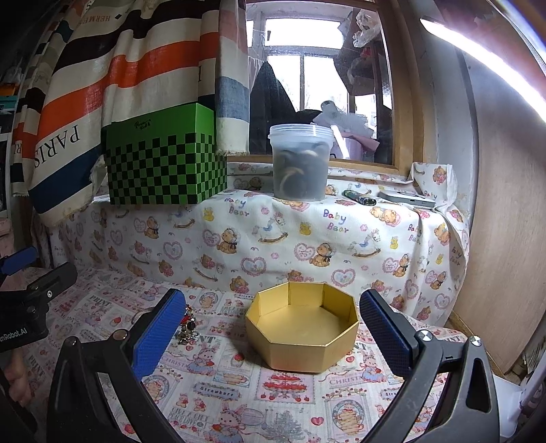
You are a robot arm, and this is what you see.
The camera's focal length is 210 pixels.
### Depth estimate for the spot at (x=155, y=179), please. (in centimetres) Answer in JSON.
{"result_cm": 25}

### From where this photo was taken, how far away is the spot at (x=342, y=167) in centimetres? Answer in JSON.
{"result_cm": 39}

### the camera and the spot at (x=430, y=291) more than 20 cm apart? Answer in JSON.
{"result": true}

